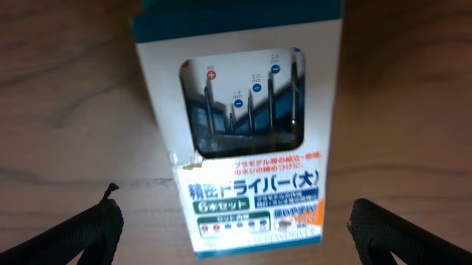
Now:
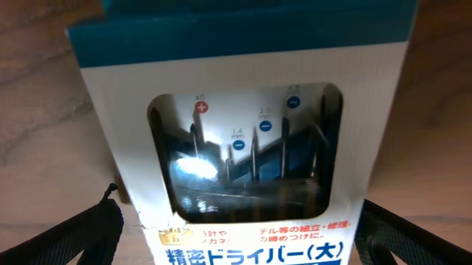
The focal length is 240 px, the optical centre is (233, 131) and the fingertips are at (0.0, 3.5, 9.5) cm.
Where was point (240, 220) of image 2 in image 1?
[242, 154]
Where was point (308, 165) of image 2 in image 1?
[289, 116]
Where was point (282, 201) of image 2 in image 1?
[271, 141]
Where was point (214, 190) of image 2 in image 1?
[223, 134]
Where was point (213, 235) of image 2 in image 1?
[223, 167]
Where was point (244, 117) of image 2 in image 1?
[241, 81]
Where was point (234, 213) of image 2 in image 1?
[237, 150]
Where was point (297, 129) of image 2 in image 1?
[279, 89]
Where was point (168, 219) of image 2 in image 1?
[191, 156]
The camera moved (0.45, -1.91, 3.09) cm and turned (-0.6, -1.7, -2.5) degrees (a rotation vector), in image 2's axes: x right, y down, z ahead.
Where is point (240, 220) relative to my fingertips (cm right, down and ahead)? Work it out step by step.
In image 1: (242, 154)
Lens distortion: small
With the camera's turn undone = (242, 154) rotated by (0.6, 1.7, 2.5) degrees = (248, 152)
Shift in y = 152 − 220 = -68 px
Pixels from centre = 152 − 131 = 21 px
Depth = (focal length × move down − pixels from centre × move ahead) / shift = (240 × (-1.91) − 21 × 3.09) / (-68) = (-458.4 − 64.89) / (-68) = -523.29 / (-68) = 7.7 cm
Right of the camera = (x − centre x) × depth / focal length = (240 − 233) × 7.7 / 240 = 0.2 cm
Down from the camera = (y − centre y) × depth / focal length = (220 − 131) × 7.7 / 240 = 2.9 cm
Offset = (right, down, depth) − fingertips = (0.2, 2.9, 7.7) − (0.0, 3.5, 9.5) = (0.2, -0.6, -1.8) cm
Would closing now pinch that exact spot? maybe
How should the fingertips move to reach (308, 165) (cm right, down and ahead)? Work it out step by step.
In image 1: (289, 116)
Lens distortion: small
With the camera's turn undone = (289, 116) rotated by (0.6, 1.7, 2.5) degrees = (297, 116)
Shift in y = 116 − 165 = -49 px
Pixels from centre = 116 − 131 = -15 px
Depth = (focal length × move down − pixels from centre × move ahead) / shift = (240 × (-1.91) − (-15) × 3.09) / (-49) = (-458.4 − (-46.35)) / (-49) = -412.05 / (-49) = 8.4 cm
Right of the camera = (x − centre x) × depth / focal length = (308 − 233) × 8.4 / 240 = 2.6 cm
Down from the camera = (y − centre y) × depth / focal length = (165 − 131) × 8.4 / 240 = 1.2 cm
Offset = (right, down, depth) − fingertips = (2.6, 1.2, 8.4) − (0.0, 3.5, 9.5) = (2.6, -2.3, -1.1) cm
Would closing now pinch that exact spot? no
